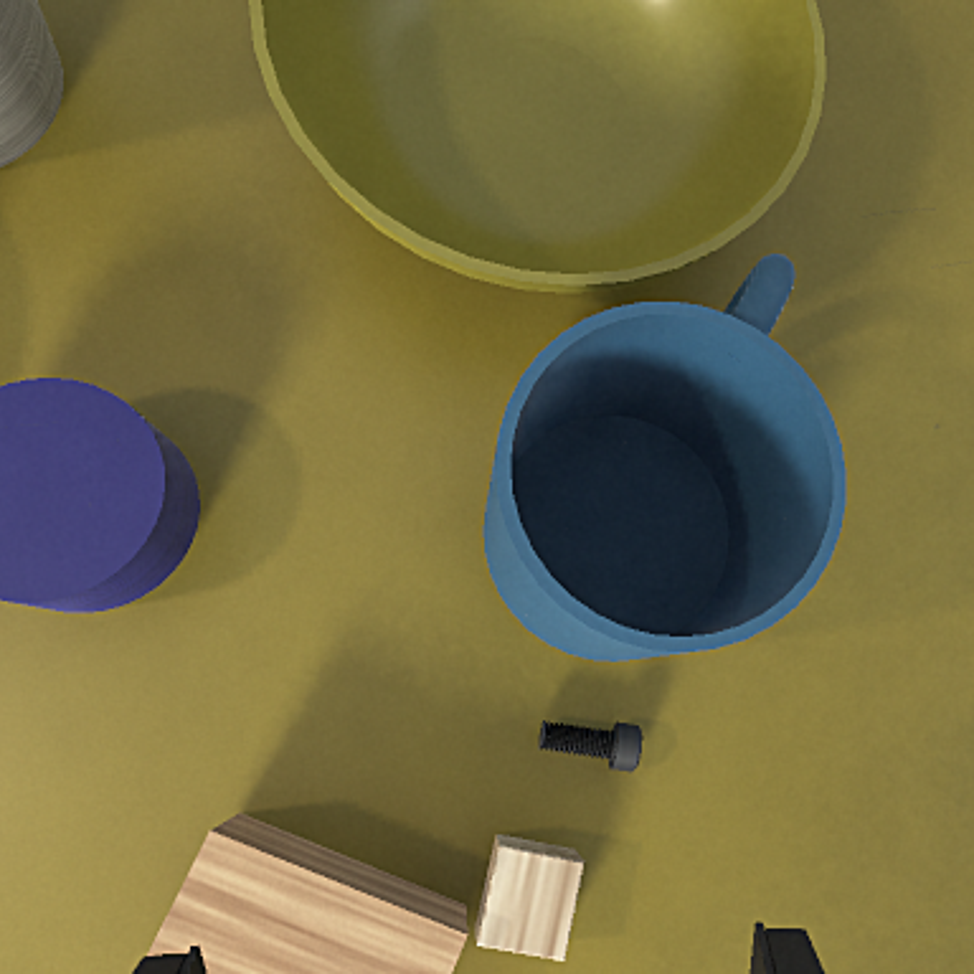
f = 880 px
Does the hand's line of travel pass the bowl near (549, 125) at a distance of 1.8 in or less?

no

Does the hand's line of travel pass the block near (305, 911) at a distance of 1.9 in or less?

no

Does the hand's line of travel pass the mug near (665, 480) at a distance of 0.9 in or less?

no

Does the hand's line of travel pass the block near (528, 899) at a distance of 2 in or less?

no

Does the hand's line of travel pass the bolt at a distance of 2 in or less?

no

Does the hand's line of travel pass the cylinder at a distance of 2 in or less?

no

